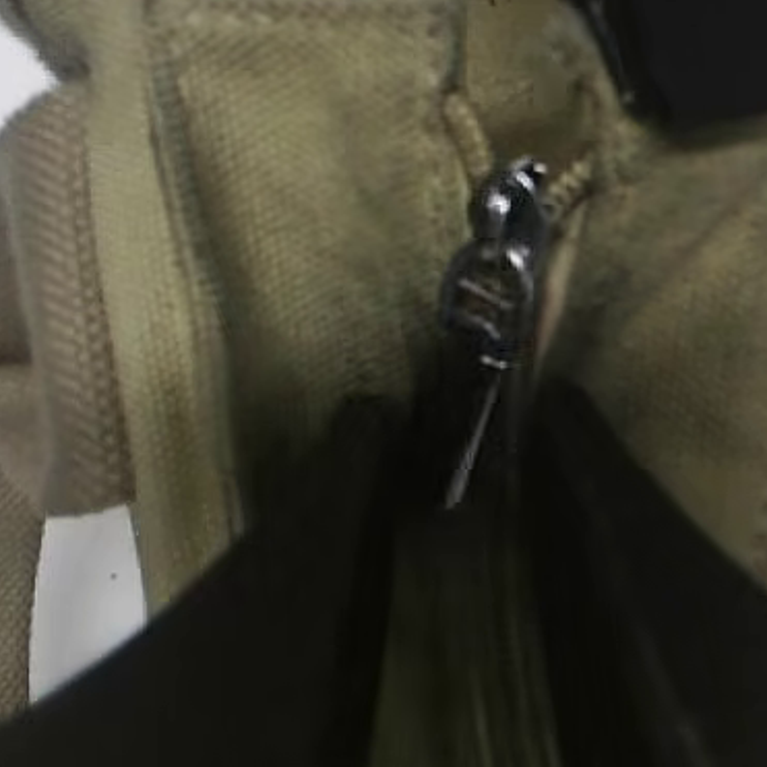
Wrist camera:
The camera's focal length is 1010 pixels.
Is the bag near (129, 350) on the gripper's right or left side?
[A] right
[B] left
[B]
The bag near (129, 350): does the gripper go up or down in its camera picture to point straight at it?
[A] up
[B] down
[A]
